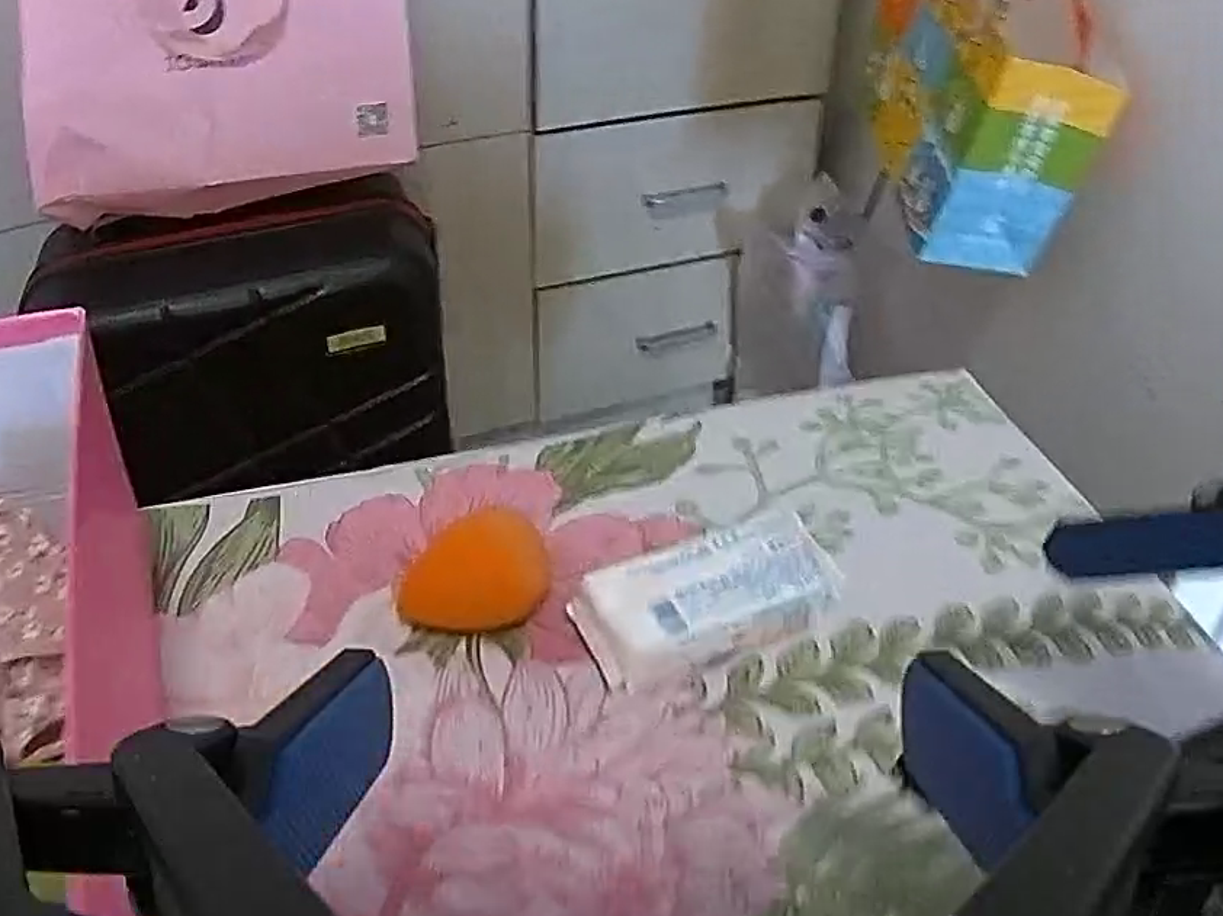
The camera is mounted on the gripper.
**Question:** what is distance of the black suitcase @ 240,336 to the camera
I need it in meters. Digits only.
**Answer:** 0.804

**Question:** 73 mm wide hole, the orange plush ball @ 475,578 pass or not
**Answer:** Yes

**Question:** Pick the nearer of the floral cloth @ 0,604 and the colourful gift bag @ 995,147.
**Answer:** floral cloth

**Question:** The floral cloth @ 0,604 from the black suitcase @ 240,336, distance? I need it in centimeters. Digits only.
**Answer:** 56.1

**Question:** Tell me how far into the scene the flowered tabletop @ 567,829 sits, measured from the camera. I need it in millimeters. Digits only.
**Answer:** 313

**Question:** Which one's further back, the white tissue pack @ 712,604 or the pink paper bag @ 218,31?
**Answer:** pink paper bag

